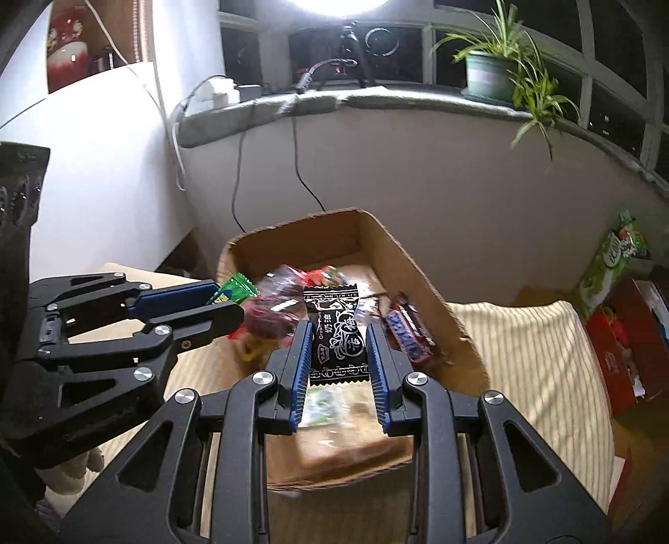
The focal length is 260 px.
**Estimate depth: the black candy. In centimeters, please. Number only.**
12

